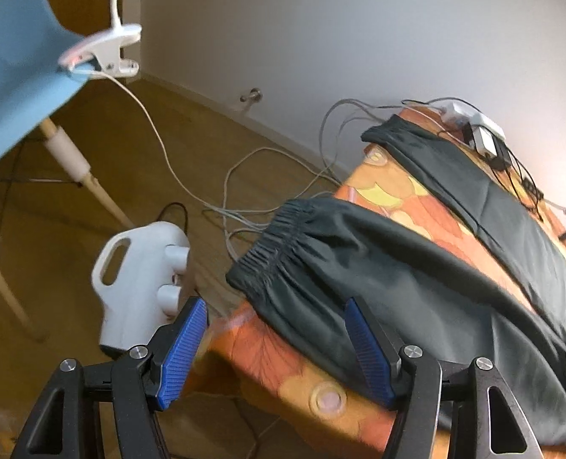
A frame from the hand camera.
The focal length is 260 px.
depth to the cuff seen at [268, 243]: 18.2 centimeters
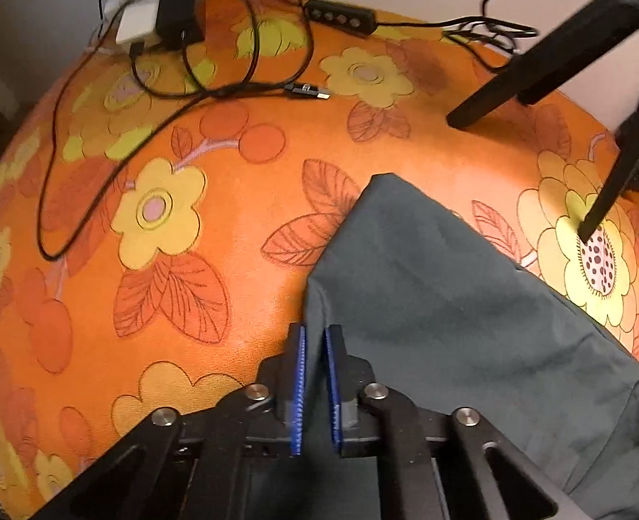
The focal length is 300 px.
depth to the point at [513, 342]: 11.9 centimeters
